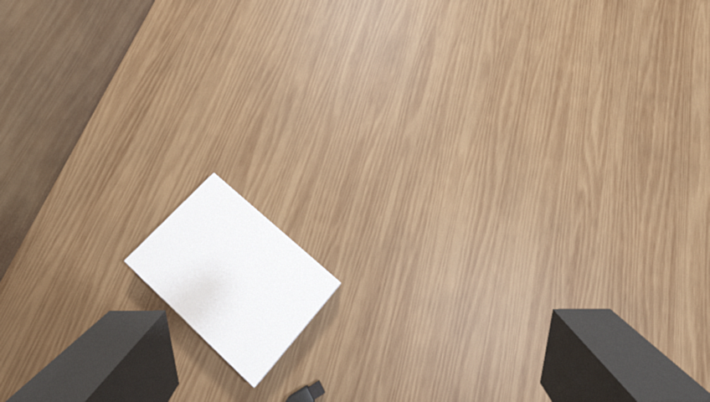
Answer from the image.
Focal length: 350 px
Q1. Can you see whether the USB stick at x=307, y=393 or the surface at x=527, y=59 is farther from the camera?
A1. surface at x=527, y=59

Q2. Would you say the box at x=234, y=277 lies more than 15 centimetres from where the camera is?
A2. Yes

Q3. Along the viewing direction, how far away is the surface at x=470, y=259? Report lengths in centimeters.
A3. 37.0

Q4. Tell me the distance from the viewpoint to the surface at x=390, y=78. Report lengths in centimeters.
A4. 42.6

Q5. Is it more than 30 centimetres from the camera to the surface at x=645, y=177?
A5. Yes

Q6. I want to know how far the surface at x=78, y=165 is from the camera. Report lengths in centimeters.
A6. 38.7

